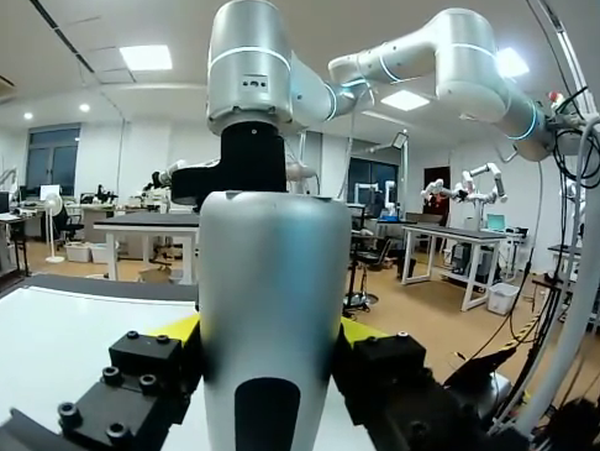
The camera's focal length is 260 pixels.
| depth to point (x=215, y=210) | 3.1 in |
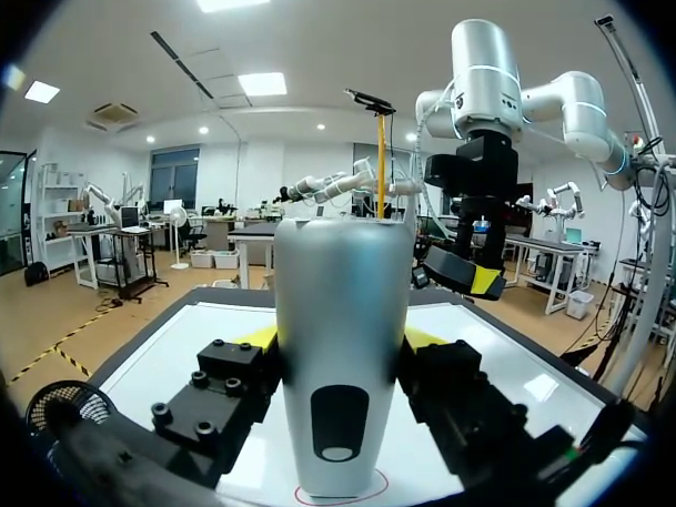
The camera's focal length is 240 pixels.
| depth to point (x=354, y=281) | 2.9 in |
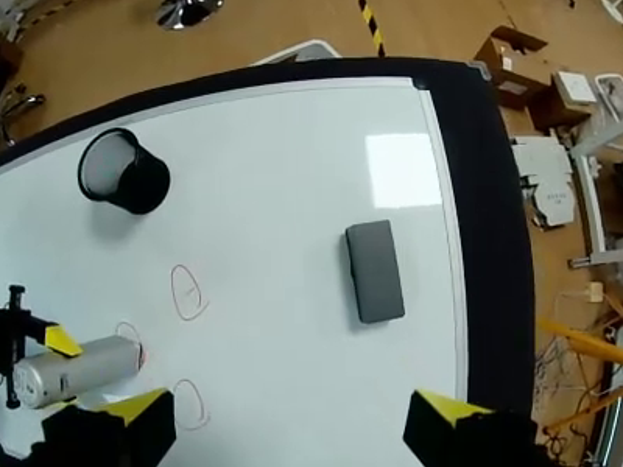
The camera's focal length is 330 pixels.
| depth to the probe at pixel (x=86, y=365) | 10.0 in |
